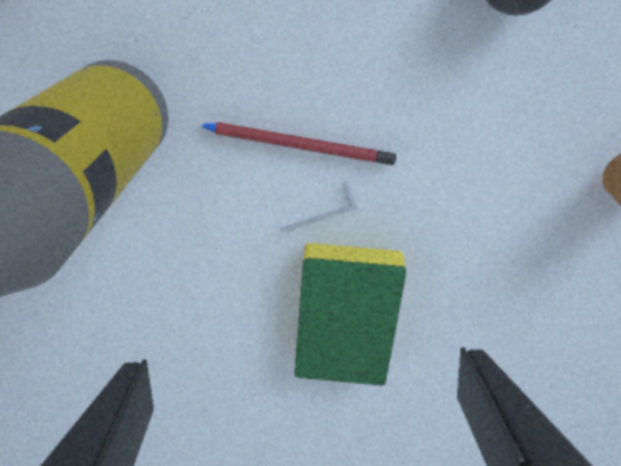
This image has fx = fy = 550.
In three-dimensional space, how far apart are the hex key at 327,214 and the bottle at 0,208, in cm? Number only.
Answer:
22.1
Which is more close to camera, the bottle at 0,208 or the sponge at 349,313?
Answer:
bottle
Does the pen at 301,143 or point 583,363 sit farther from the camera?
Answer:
point 583,363
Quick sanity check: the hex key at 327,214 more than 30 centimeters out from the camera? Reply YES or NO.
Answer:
YES.
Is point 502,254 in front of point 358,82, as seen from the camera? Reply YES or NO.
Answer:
NO.
